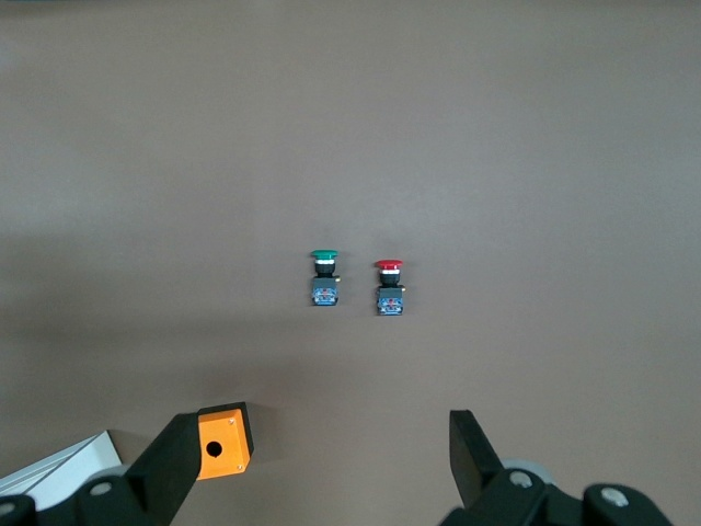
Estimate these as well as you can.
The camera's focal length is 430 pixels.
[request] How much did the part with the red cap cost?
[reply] The photo doesn't show its price, so I can't tell.
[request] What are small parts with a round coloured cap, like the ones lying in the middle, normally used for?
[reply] Pressing to switch electrical equipment
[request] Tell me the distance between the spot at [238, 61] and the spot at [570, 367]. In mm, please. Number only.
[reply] 673
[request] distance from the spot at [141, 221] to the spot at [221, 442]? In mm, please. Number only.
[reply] 336
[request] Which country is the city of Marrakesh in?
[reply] Morocco
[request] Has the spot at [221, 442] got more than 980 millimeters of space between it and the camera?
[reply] No.
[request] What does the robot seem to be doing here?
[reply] Reaching for small push-button switches
